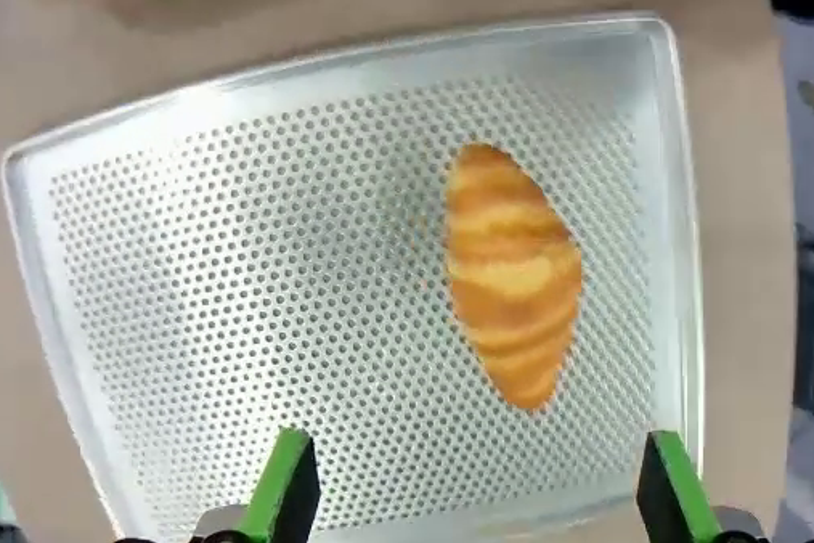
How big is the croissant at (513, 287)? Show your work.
True size ≈ 13.0 cm
Endpoints: (513, 159), (513, 404)
Size in the image = 404 − 159 = 245 px
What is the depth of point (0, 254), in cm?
28.1
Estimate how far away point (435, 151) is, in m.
0.306
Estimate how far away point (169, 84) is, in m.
0.279
